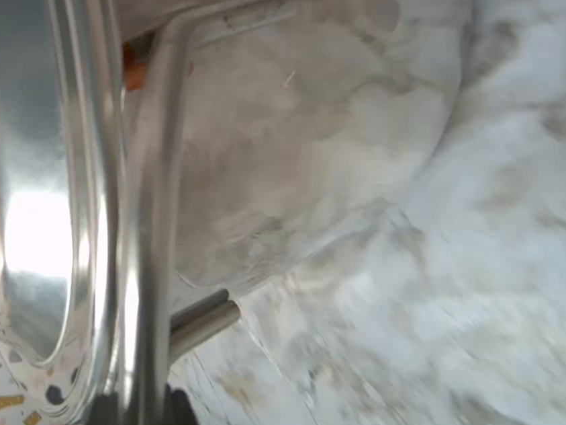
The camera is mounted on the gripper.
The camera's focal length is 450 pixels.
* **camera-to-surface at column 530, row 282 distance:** 217mm
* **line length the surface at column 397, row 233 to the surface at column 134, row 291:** 186mm
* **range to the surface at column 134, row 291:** 77mm
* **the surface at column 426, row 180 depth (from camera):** 229mm
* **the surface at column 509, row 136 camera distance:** 203mm
